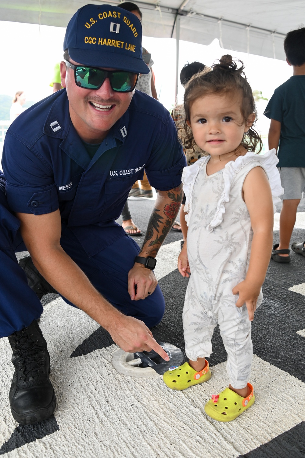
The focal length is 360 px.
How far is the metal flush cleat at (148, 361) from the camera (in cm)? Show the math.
Edges: (112, 366), (183, 353)
Actual size ≈ 23.4 cm
Size in pixels = sqrt((183 - 112)^2 + (366 - 353)^2) = 72 px
Distance = focal length * actual size / size in pixels = 360 * 23.4 / 72 = 117.0 cm
